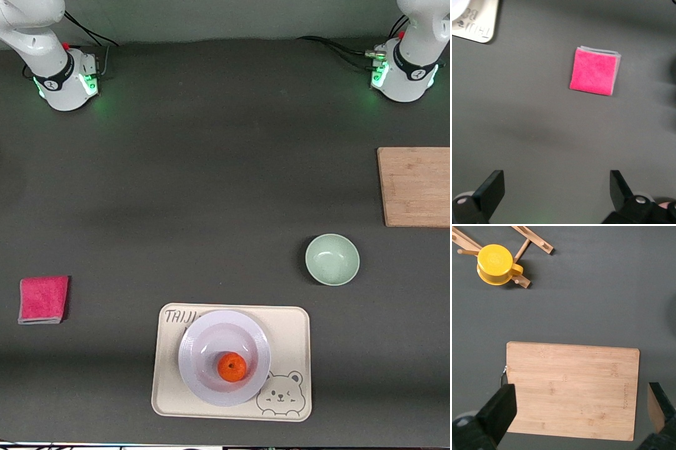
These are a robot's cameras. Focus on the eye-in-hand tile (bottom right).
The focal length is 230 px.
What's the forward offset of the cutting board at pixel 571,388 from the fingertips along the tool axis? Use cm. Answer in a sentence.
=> The approach-axis offset between the TCP and the cutting board at pixel 571,388 is 38.9 centimeters.
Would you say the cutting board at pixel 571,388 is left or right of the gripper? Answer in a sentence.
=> With the gripper as reference, the cutting board at pixel 571,388 sits to the left.
